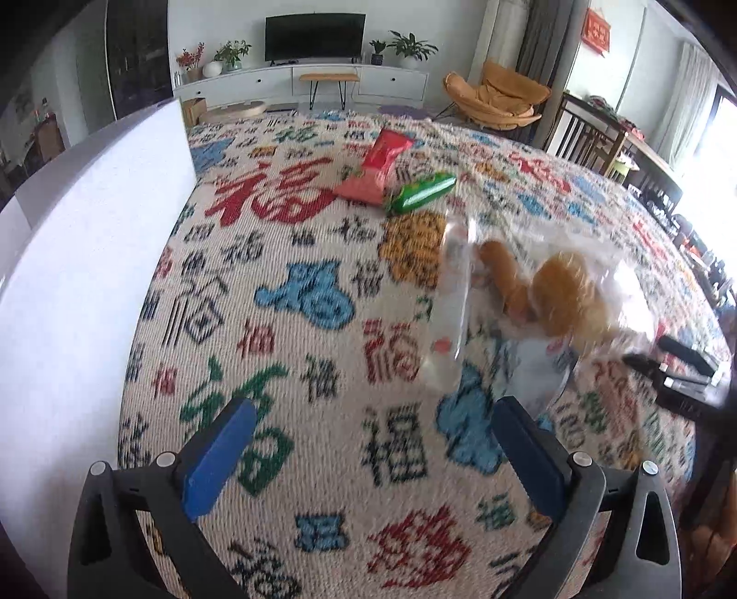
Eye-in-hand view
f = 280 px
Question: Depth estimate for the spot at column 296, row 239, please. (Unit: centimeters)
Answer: Roughly 19.4 centimeters from the viewpoint.

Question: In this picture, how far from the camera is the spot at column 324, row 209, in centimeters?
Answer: About 21.9 centimeters.

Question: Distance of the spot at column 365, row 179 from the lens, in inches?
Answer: It's roughly 8.7 inches from the lens.

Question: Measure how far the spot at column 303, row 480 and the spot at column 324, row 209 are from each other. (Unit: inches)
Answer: I'd say 7.7 inches.

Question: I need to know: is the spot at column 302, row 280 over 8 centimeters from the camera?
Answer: Yes

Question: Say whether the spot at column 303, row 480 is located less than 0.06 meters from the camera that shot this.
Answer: No

